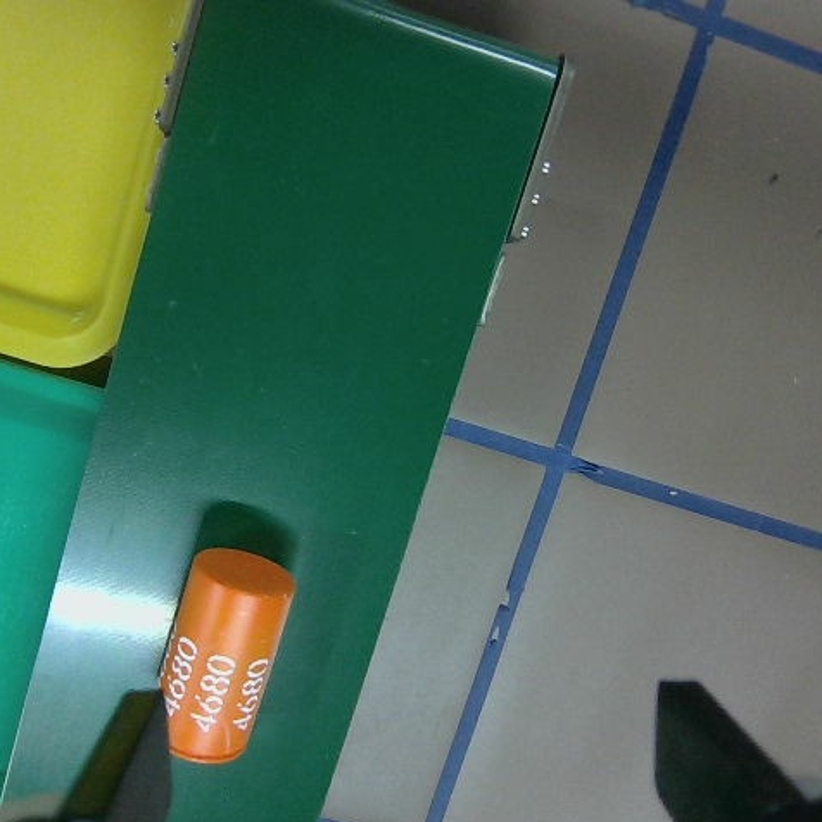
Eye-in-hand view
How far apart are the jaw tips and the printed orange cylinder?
18.8 centimetres
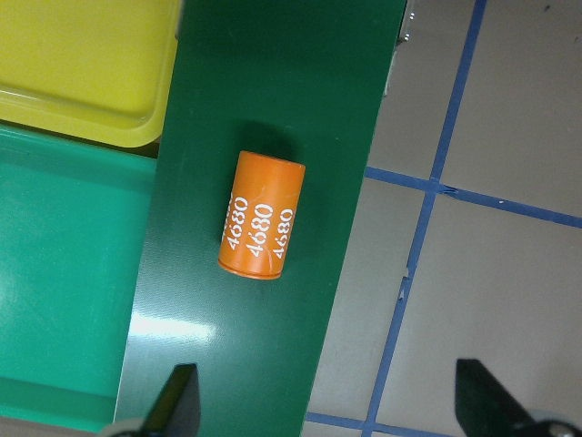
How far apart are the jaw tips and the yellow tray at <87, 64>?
32.7 centimetres
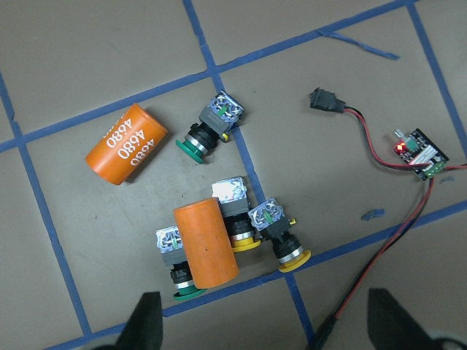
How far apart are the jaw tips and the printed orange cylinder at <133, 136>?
23.8 centimetres
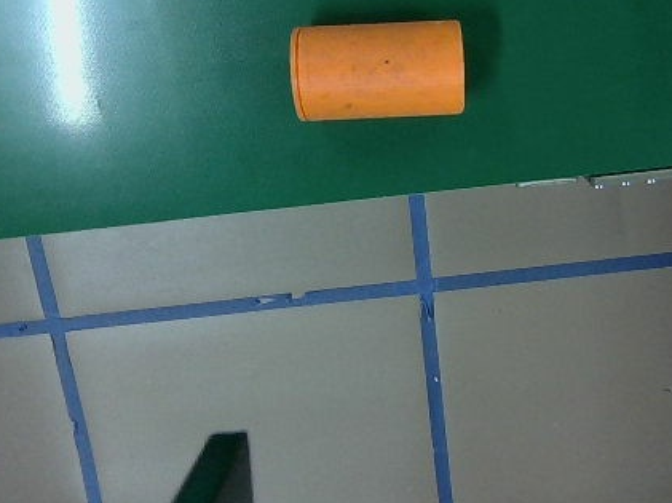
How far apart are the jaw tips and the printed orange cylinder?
21.4 centimetres
